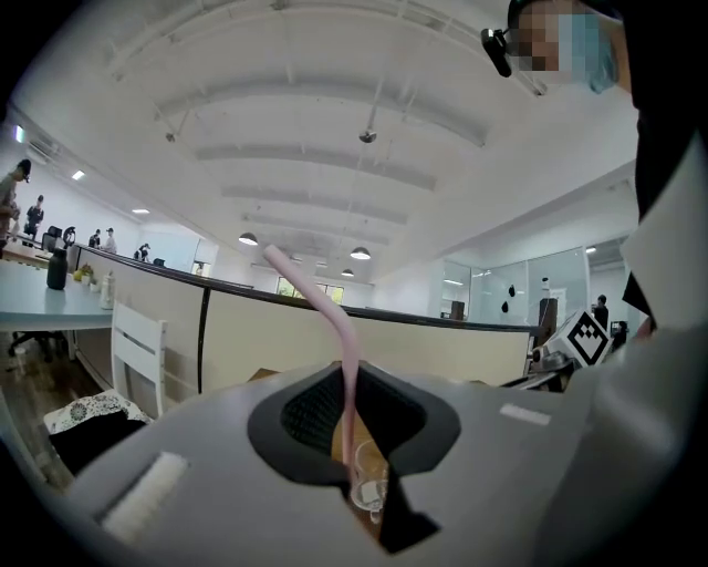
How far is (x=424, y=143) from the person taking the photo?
2.314 m

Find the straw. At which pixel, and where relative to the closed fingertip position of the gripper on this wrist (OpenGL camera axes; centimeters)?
(349,337), offset (-1.0, 2.1, 1.7)

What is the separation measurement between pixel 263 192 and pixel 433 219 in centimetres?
452.0

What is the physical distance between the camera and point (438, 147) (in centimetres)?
231.3

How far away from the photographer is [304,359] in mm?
589

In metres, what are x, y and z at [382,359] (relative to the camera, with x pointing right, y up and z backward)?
(0.121, -0.317, -0.631)

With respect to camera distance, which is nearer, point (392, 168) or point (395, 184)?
point (392, 168)

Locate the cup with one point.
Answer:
[371, 485]

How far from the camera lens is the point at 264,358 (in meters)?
0.567

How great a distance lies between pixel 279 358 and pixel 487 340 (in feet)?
3.303

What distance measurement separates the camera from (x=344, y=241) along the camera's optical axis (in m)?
5.904

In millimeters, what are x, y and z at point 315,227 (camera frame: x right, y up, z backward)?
(-1199, 1764, -5292)

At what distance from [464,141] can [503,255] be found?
2.724 m

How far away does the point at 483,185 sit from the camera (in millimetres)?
2098

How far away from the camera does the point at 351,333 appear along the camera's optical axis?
9.3 cm

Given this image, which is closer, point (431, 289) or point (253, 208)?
point (431, 289)

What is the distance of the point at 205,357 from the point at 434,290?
13.363ft

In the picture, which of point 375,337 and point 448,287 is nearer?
point 375,337

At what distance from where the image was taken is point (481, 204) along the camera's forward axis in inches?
86.52
